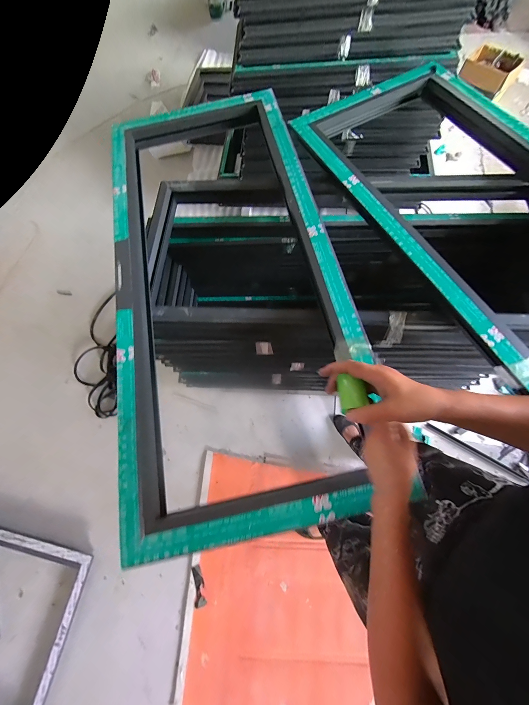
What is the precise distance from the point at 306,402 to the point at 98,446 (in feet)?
3.848

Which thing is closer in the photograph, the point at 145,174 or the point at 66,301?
the point at 66,301

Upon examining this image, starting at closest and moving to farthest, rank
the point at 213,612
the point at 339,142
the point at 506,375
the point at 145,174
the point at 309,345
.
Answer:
the point at 506,375
the point at 309,345
the point at 213,612
the point at 339,142
the point at 145,174

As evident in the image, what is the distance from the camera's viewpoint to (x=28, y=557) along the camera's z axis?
1.207 metres

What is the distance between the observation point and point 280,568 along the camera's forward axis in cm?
112.5

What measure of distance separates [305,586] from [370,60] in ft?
7.487

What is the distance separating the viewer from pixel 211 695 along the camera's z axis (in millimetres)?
1013

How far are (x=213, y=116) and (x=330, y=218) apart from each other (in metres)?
0.544

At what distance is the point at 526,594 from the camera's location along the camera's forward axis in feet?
0.872

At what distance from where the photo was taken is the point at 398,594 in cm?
28.5

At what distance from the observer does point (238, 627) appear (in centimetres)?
106.9

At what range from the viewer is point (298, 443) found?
132.5cm

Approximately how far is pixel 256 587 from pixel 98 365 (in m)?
1.430

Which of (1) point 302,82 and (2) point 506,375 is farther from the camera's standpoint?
(1) point 302,82

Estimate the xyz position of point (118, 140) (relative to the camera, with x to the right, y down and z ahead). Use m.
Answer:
(-0.502, -0.728, 0.857)

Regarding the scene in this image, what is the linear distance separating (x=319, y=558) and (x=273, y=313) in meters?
1.148

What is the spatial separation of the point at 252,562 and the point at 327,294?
123.0 cm

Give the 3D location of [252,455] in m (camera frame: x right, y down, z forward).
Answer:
(-0.061, 0.542, 1.311)

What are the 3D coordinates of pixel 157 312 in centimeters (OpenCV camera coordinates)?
(-30.2, -11.2, 70.2)

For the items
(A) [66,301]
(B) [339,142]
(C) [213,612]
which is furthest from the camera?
(A) [66,301]

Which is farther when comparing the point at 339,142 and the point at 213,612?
the point at 339,142

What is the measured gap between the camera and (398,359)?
35.46 inches

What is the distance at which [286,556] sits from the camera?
113.5cm
